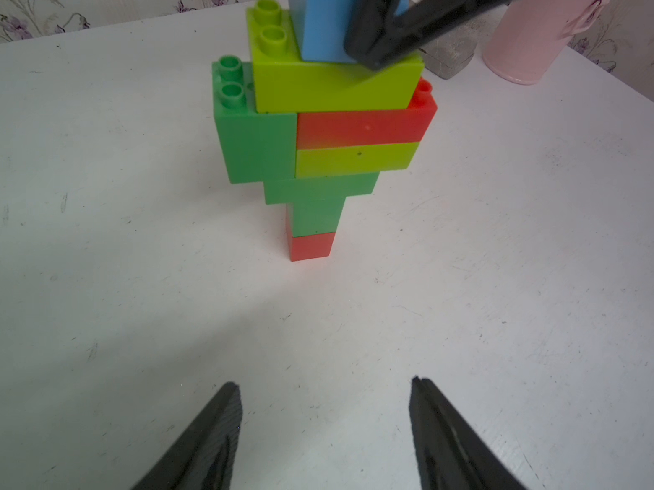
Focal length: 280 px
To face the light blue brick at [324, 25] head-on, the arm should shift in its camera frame up.
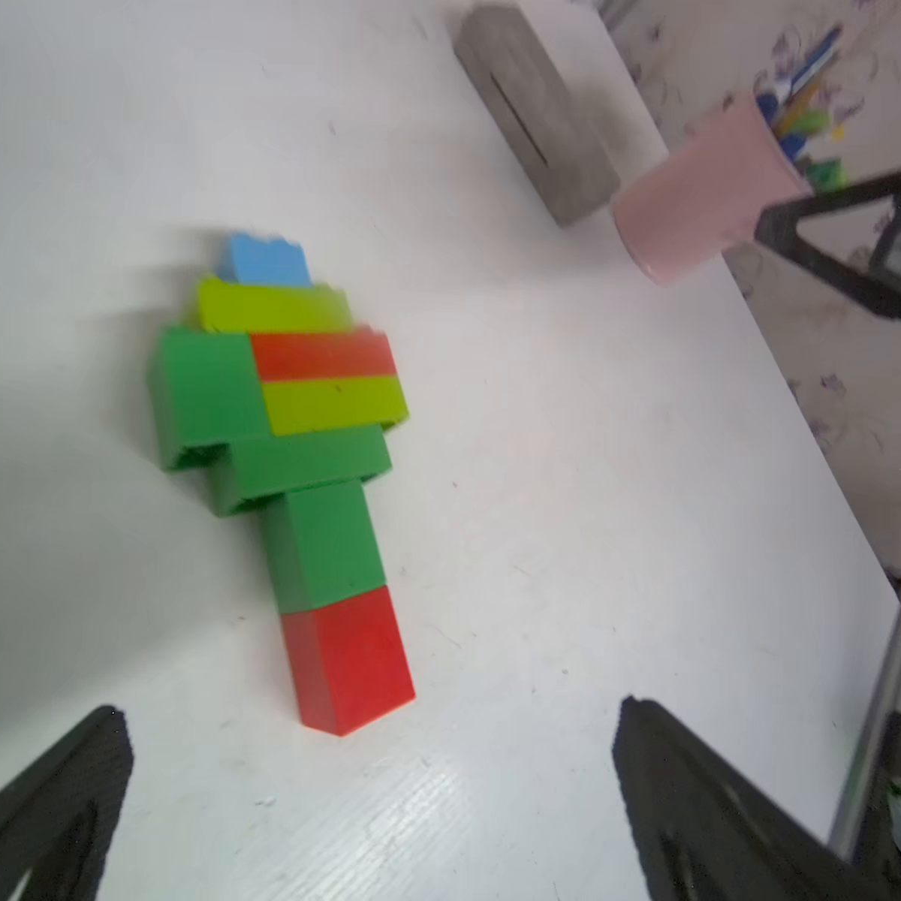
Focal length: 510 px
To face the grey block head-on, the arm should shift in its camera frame up.
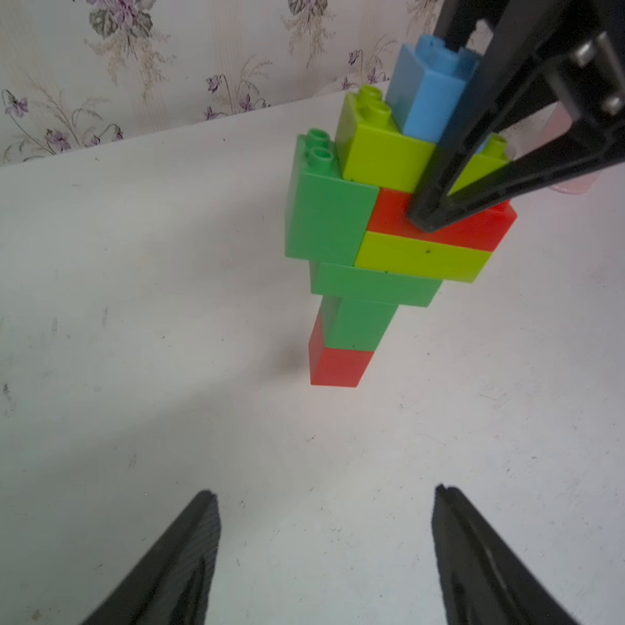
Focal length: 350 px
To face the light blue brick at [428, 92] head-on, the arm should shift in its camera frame up.
